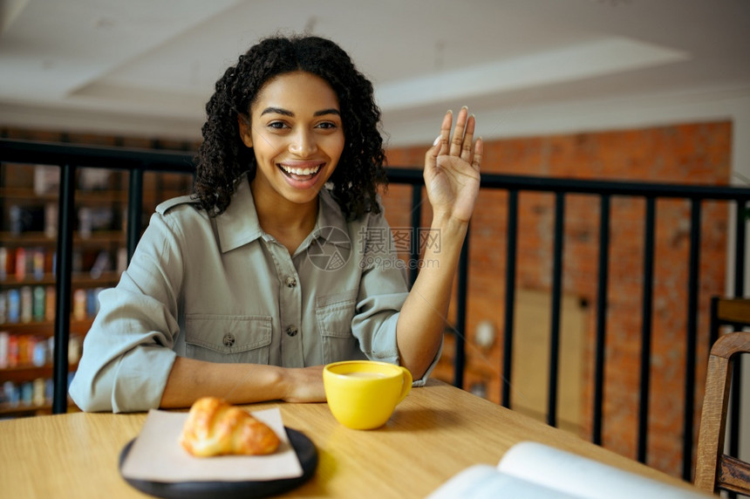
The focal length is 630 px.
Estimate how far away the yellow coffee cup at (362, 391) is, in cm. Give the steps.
Edge pixels: (323, 385), (412, 385)
True size ≈ 9.6 cm
Size in the image = 412 - 323 = 89 px
Distance from the camera = focal length * true size / size in the image = 630 * 9.6 / 89 = 68.0 cm
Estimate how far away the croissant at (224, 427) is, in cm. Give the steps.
Edge pixels: (180, 438), (280, 438)
True size ≈ 8.8 cm
Size in the image = 280 - 180 = 100 px
Distance from the camera = focal length * true size / size in the image = 630 * 8.8 / 100 = 55.4 cm
